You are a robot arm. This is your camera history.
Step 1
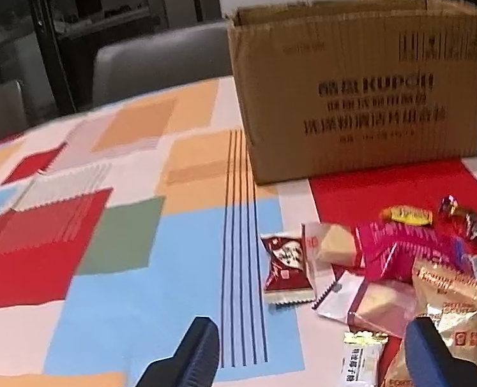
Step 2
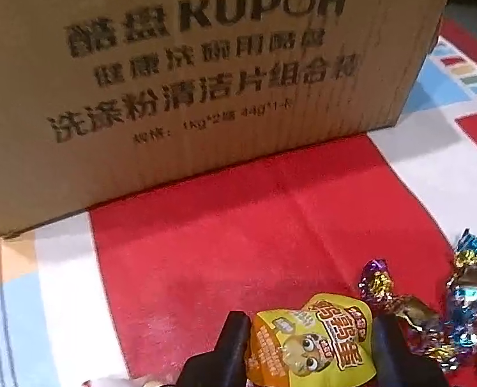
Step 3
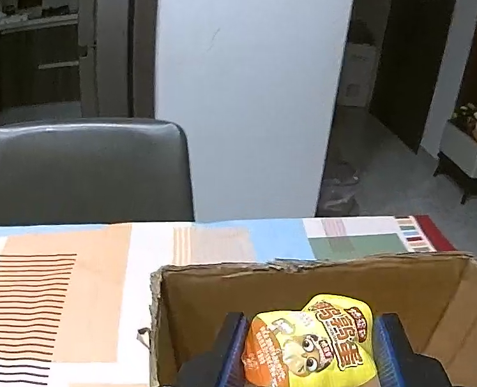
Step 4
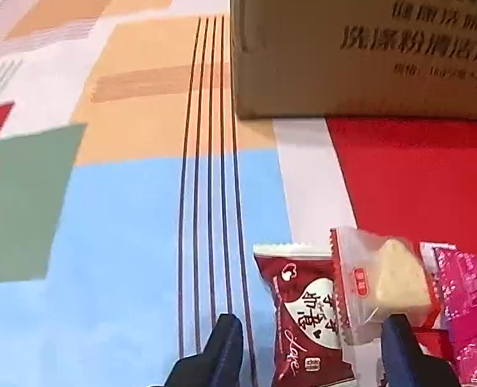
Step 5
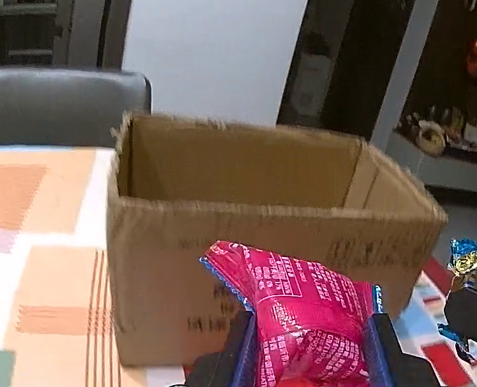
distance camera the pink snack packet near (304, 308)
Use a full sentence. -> The pink snack packet near (304, 308) lies at roughly 4 inches from the camera.
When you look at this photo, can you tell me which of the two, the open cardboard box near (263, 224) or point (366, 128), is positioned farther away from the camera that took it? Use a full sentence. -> When the open cardboard box near (263, 224) and point (366, 128) are compared by camera distance, the farther is point (366, 128).
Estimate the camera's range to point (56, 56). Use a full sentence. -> Point (56, 56) has a depth from the camera of 57 inches.
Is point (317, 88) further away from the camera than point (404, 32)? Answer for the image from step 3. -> No
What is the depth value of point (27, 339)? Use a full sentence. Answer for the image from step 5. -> Looking through the camera, point (27, 339) is about 11 inches away.
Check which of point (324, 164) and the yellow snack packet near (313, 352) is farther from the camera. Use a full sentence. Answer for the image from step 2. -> Of point (324, 164) and the yellow snack packet near (313, 352), the more distant from the viewpoint is point (324, 164).
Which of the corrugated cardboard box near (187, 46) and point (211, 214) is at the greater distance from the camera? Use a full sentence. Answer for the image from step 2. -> As for the corrugated cardboard box near (187, 46) and point (211, 214), the farther away is point (211, 214).
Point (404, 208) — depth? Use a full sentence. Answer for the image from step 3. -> Relative to the camera, point (404, 208) sits at a depth of 78 inches.
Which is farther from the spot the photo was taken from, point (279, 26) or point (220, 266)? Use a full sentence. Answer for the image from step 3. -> Out of point (279, 26) and point (220, 266), the one further from the camera is point (279, 26).
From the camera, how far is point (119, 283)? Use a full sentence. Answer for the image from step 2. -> The camera is separated from point (119, 283) by 6 inches.
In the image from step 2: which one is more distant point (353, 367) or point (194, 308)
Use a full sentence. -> As for point (353, 367) and point (194, 308), the farther away is point (194, 308).
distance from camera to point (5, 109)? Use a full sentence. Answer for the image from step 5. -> The depth at point (5, 109) is 24 inches.
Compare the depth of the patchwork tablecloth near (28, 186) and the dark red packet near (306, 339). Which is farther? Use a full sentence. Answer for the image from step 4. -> Between the patchwork tablecloth near (28, 186) and the dark red packet near (306, 339), the one lying at greater depth is the patchwork tablecloth.
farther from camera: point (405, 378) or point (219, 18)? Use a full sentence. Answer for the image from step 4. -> Given point (405, 378) and point (219, 18), the farther one from the lens is point (219, 18).
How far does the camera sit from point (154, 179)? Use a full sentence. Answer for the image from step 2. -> The z-distance from the camera to point (154, 179) is 7 inches.
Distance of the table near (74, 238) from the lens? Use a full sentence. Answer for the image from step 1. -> The estimated depth of the table near (74, 238) from the camera is 15 inches.
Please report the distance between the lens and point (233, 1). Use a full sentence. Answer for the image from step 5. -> In camera coordinates, point (233, 1) has a depth of 49 inches.
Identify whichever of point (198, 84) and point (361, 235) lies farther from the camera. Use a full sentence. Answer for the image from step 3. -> Of point (198, 84) and point (361, 235), the one with the larger depth is point (198, 84).
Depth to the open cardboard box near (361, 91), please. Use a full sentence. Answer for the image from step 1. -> The depth at the open cardboard box near (361, 91) is 12 inches.
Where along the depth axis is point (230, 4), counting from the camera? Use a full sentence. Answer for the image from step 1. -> The picture puts point (230, 4) at a depth of 53 inches.
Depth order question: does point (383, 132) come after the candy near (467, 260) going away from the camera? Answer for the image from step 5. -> Yes
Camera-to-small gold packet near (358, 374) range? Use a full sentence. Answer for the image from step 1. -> The small gold packet near (358, 374) has a depth from the camera of 7 inches.
